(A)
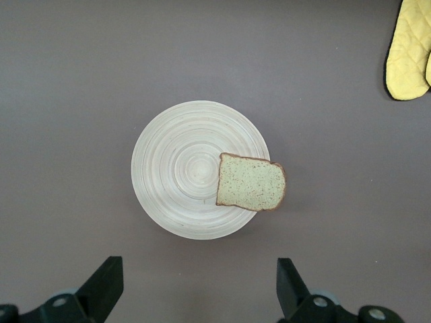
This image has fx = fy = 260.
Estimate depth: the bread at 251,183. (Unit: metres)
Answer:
0.537
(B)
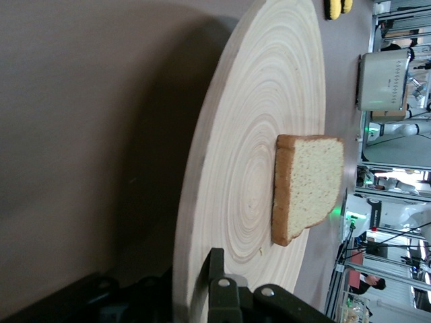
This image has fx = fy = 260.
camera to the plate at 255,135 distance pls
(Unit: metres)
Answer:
0.201
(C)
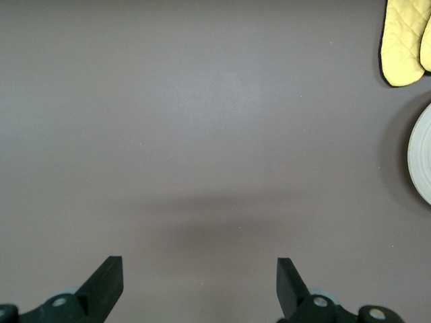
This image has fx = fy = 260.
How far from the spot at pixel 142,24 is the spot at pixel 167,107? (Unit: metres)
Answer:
0.182
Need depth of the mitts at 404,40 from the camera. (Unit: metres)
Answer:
0.543
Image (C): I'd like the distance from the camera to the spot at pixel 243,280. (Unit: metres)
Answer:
0.613
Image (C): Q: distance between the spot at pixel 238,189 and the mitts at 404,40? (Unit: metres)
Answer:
0.469
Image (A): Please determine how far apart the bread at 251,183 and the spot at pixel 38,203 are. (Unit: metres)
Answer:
0.501
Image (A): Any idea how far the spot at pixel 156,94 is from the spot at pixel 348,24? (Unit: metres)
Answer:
0.433
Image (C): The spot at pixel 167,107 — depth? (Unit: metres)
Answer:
0.570
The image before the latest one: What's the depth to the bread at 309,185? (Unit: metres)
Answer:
0.263
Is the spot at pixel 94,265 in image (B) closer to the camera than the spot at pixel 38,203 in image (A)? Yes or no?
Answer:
Yes.
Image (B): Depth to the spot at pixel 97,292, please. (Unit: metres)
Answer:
0.107
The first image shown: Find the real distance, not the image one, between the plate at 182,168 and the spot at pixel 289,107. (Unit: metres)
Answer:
0.270
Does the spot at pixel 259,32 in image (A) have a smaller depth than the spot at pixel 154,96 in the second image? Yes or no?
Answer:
No.
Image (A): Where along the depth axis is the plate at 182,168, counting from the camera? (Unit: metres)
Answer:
0.583
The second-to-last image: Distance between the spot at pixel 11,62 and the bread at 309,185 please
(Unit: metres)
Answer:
0.247
